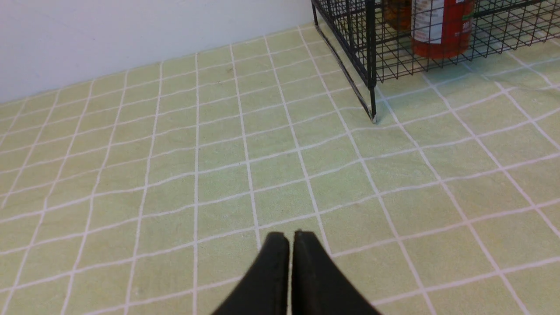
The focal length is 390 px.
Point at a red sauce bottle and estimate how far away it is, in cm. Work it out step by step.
Location: (442, 16)
Edge pixels: (412, 29), (471, 29)
Size in the image = 471 - 412 = 59 px
Actual size ≈ 5.2 cm
Distance = focal length · actual size / size in the image = 390 · 5.2 / 59 = 34.4 cm
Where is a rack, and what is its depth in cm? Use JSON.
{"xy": [514, 23], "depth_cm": 44.7}
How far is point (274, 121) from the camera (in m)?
0.402
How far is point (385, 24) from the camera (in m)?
0.484
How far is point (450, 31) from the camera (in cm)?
34.9
